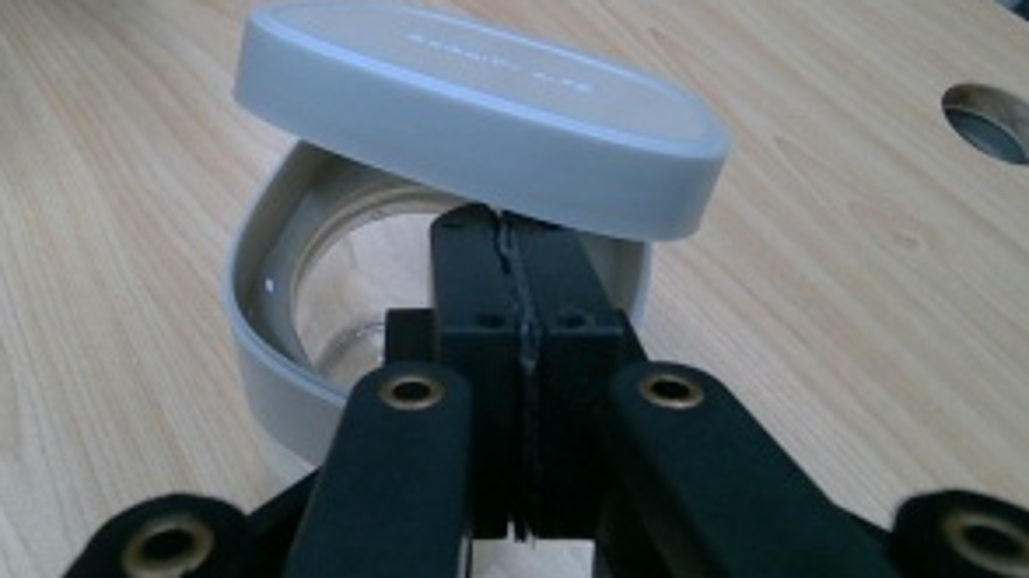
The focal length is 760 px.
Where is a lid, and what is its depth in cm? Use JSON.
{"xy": [477, 110], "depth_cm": 9.6}
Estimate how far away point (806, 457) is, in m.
0.24
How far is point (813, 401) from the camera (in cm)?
24.8
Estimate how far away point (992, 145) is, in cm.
33.6
